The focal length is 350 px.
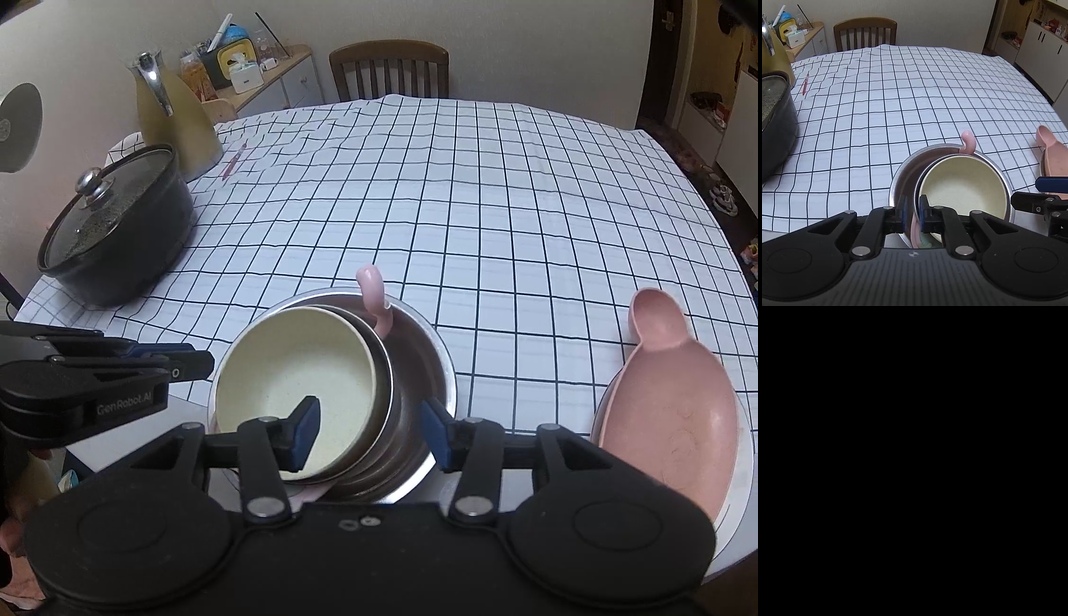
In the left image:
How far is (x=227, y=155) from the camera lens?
602 millimetres

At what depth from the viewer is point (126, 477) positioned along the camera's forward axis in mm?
54

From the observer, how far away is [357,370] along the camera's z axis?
20.6 cm

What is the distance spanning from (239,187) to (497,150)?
41.8 cm

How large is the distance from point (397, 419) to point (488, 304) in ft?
0.574

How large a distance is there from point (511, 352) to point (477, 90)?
119.9 centimetres

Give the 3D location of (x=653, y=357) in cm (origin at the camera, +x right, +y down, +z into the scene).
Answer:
(23.2, 2.9, 22.3)

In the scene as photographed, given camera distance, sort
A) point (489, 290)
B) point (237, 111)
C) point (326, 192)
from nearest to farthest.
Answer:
point (489, 290) < point (326, 192) < point (237, 111)

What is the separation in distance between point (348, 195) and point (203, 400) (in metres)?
0.317

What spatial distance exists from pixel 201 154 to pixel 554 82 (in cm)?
119.6

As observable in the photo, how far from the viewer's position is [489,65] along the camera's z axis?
95.8 centimetres

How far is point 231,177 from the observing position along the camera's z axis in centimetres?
54.4

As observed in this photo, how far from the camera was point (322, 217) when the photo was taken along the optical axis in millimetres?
438

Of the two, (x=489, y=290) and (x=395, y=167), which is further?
(x=395, y=167)

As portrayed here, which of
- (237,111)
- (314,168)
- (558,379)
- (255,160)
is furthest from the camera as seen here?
(237,111)

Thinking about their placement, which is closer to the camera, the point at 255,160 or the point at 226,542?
the point at 226,542

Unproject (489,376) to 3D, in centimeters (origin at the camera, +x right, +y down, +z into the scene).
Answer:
(10.0, 4.7, 28.8)

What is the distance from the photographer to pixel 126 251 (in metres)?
0.341

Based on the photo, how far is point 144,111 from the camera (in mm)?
442

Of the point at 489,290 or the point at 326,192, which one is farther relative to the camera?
the point at 326,192

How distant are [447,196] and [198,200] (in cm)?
40.3

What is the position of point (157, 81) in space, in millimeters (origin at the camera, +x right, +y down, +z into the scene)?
(-352, -392, 389)

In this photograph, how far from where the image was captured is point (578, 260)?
0.343 metres
